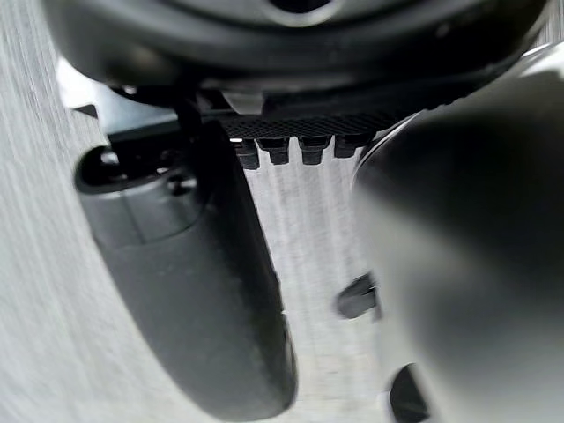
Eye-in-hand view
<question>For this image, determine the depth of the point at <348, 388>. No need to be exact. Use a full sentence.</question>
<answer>The distance from the camera to the point at <348, 388> is 67 centimeters.</answer>
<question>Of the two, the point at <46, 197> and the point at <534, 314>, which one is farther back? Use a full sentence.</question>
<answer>Comparing how far the point at <46, 197> and the point at <534, 314> are from the camera, the farther is the point at <46, 197>.</answer>
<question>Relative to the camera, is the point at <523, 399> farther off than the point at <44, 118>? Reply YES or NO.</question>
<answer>NO</answer>
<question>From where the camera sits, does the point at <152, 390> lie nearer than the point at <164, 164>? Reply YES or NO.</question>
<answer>NO</answer>
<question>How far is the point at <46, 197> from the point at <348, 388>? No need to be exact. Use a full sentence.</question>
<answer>From the point at <46, 197> to the point at <348, 388> it is 90 centimeters.</answer>
